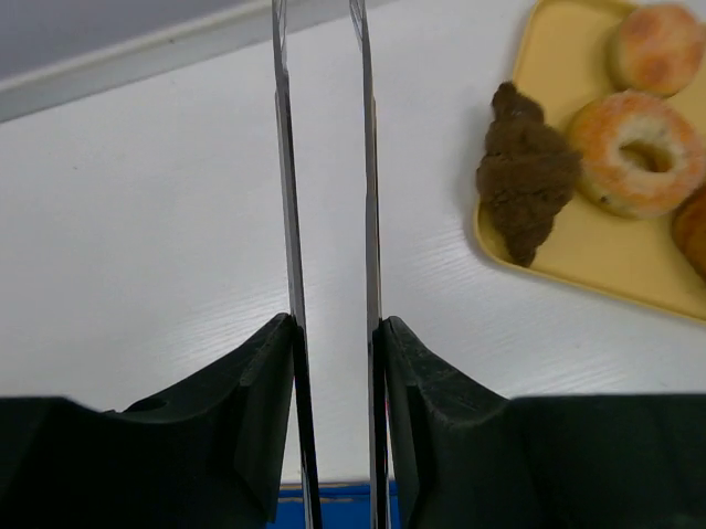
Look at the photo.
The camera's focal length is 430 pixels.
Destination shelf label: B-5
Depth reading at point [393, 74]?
About 0.330 m.

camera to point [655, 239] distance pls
About 0.322 m.

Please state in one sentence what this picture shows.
The picture shows an empty two-fingered gripper above a white surface, beside a yellow tray of items resembling baked goods.

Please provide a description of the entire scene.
A gripper with two thin metallic fingers and dark mounts is positioned over a white surface. At the upper right, a yellow tray holds several items resembling baked goods, including a ring-shaped one, a round one and a dark brown one. A small area of blue is visible at the bottom edge, between the gripper's dark mounts.

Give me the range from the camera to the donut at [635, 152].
About 0.306 m.

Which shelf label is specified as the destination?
B-5

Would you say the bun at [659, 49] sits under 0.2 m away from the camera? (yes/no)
No.

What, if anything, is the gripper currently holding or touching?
Nothing; its fingers are empty.

